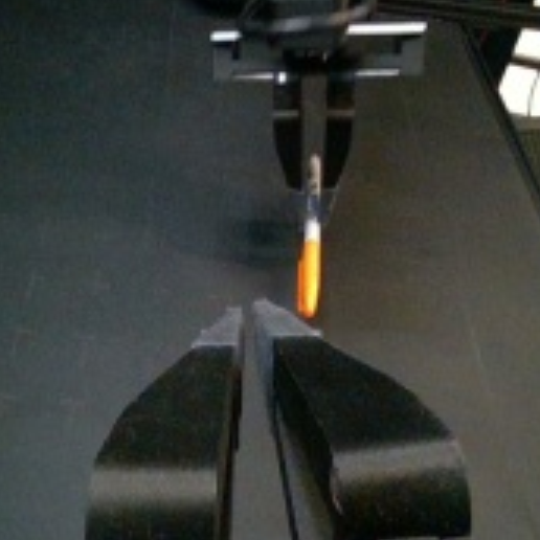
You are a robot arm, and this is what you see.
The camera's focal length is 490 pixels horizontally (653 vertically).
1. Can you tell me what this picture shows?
A marker or pen with an orange cap is held by a black robot gripper at the top, while another black gripper reaches in from the bottom over a dark surface.
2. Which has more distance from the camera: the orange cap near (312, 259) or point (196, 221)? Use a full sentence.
Between the orange cap near (312, 259) and point (196, 221), the one that lies farther from the camera is point (196, 221).
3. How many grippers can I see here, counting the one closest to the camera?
There are two grippers in view.
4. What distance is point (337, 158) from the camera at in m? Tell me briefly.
From the lens, point (337, 158) is about 0.384 meters away.
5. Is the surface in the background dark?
Yes, the background surface is a dark grey.
